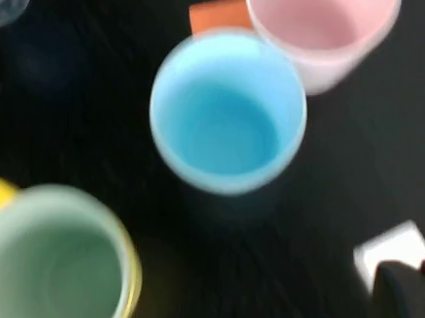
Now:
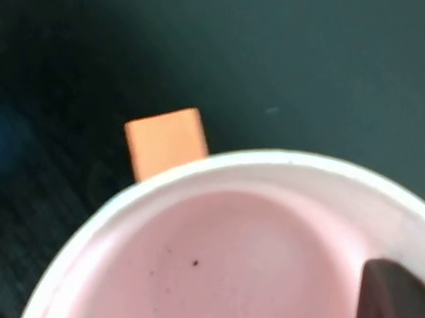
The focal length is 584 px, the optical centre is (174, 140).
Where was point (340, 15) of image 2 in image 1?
out of view
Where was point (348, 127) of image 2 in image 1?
hidden
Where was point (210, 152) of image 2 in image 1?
hidden
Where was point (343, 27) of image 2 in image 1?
out of view
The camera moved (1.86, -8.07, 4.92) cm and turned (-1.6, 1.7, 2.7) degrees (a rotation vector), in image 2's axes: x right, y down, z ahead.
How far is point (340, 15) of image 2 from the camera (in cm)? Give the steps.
Match in image 1: out of view, so can't triangulate
Estimated depth ≈ 36.4 cm
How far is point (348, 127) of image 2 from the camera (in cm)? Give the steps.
Match in image 1: hidden, so can't triangulate
Estimated depth ≈ 34.9 cm
